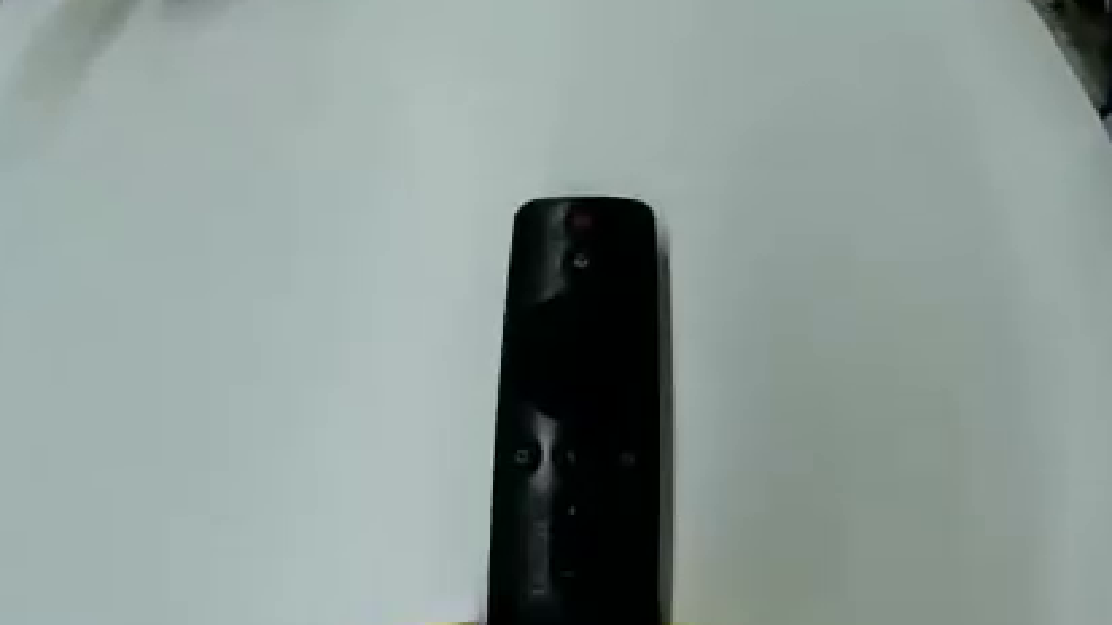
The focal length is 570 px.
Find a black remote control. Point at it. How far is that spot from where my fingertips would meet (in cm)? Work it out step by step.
Where the fingertips would meet: pixel (571, 564), depth ≈ 12.4 cm
Black remote control: pixel (574, 526), depth ≈ 11.4 cm
Ahead = object depth - fingertip depth = 11.4 - 12.4 = -1.0 cm
Right of the fingertips ≈ 0.1 cm
Down from the fingertips ≈ -1.3 cm
Distance = √(ahead² + right² + down²) = √((-1.0)² + 0.1² + (-1.3)²) = 1.6 cm
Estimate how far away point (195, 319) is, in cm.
15.9
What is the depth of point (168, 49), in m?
0.211
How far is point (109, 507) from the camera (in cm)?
13.9
